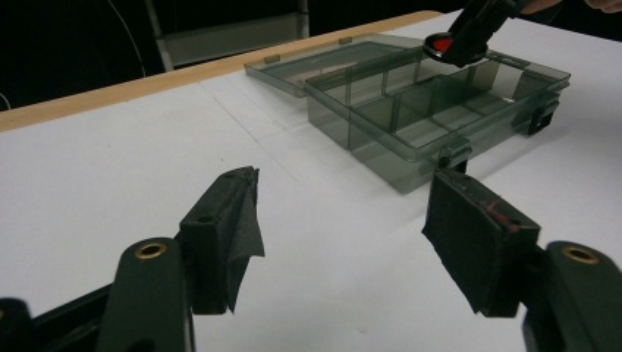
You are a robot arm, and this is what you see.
the depth at the surface at <580, 163> (m)?

~0.247 m

whether the surface at <443, 192> is farther from the viewer than the surface at <418, 297>
Write 1 for yes and 0 for no.

0

Let me check the distance from the surface at <443, 192> to the surface at <580, 163>. Use m.

~0.235 m

Which is closer: the surface at <101, 225>, the surface at <121, 24>?

The surface at <101, 225>

Tell me the distance from the viewpoint to the surface at <226, 65>. Use m.

~0.460 m

Tell me how far into the scene the surface at <396, 247> sits, measured from the camera. Use m.

~0.192 m

